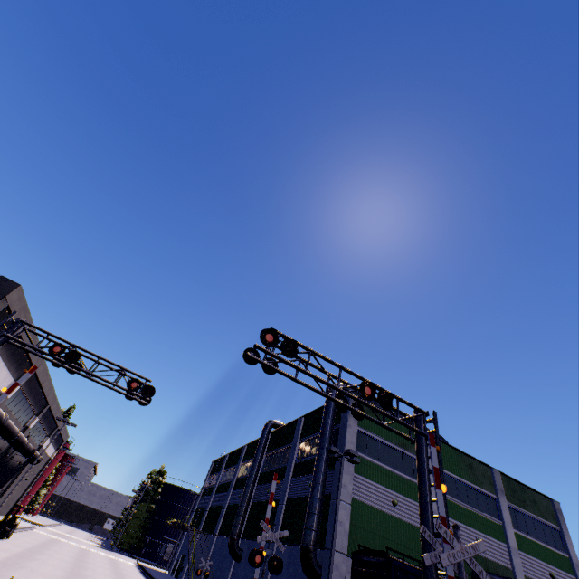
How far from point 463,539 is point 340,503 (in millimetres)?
11159

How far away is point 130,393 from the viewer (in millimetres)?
16438

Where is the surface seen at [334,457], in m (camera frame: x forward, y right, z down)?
(20.14, 3.12, 11.68)

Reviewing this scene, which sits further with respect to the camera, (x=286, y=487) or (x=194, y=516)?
(x=194, y=516)

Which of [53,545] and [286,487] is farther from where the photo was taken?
[53,545]

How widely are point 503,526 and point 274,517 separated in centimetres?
1883

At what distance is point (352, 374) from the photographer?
36.4ft

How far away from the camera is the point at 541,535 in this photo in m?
25.4

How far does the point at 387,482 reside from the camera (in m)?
21.1

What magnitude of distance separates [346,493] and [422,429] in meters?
11.0

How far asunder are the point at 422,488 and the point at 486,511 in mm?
21432

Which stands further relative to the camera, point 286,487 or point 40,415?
point 40,415

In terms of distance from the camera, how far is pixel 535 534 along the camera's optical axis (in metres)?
25.1

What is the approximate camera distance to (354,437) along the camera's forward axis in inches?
854

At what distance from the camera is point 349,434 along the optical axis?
2162 cm

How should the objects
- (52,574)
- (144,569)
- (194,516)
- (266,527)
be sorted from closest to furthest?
(266,527) < (52,574) < (144,569) < (194,516)

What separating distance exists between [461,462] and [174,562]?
43555mm

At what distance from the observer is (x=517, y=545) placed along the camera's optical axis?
75.8 ft

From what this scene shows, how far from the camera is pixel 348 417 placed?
2244 centimetres

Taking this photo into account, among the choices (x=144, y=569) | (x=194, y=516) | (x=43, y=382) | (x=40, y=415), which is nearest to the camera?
(x=43, y=382)

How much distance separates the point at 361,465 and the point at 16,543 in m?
29.7

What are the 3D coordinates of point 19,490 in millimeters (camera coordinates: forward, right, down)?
(39562, -36904, 27508)

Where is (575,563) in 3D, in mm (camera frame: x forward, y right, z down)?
(24969, 24696, 23603)
